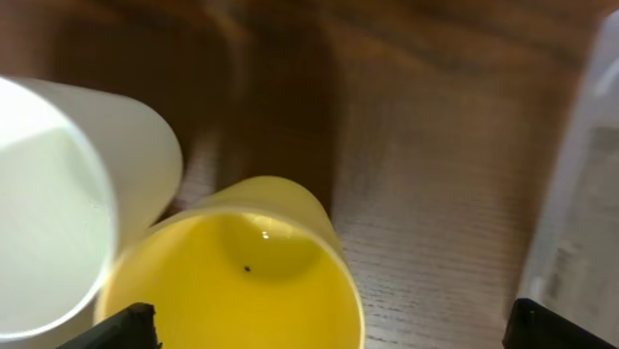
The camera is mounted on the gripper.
Estimate the camera's range to the yellow cup near (x=248, y=291).
=> Around 185 mm
Check whether the distance from the camera to the point at (x=405, y=306) is below 400 mm. (yes/no)
=> Yes
Can you tell how far the white cup near (x=12, y=206) is from the camera?
=> Around 152 mm
In this image, is the point at (x=599, y=317) over 54 mm away from the camera? (yes/no)
=> Yes
